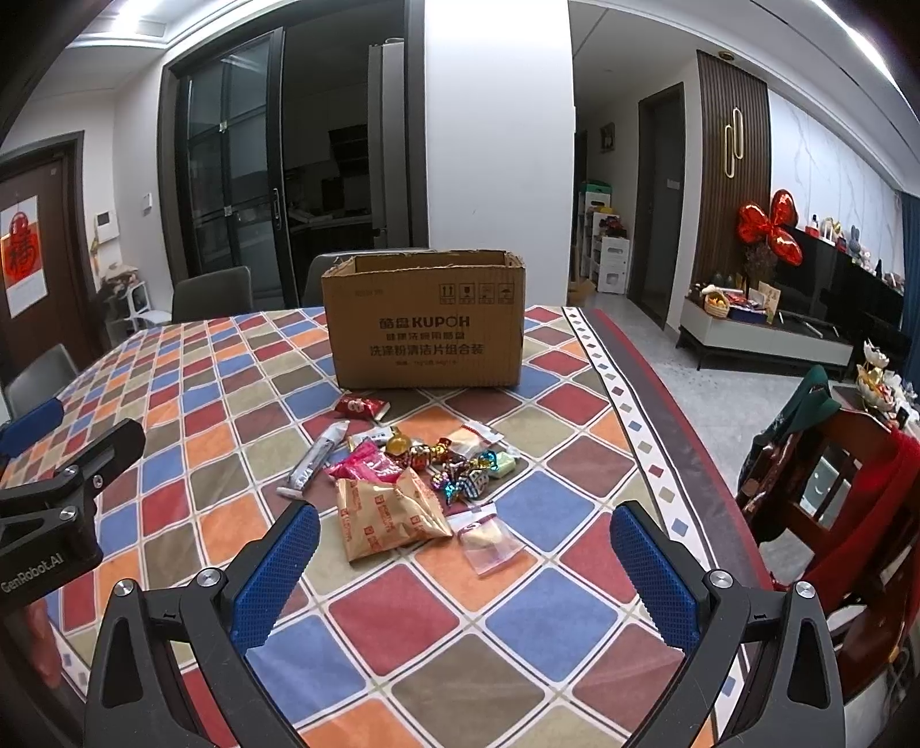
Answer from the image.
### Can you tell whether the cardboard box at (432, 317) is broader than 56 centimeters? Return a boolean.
false

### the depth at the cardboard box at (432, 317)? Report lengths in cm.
38.7 centimeters

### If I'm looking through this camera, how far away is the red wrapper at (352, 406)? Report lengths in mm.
389 millimeters

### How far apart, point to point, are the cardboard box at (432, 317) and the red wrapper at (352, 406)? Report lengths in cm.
13.5 centimeters

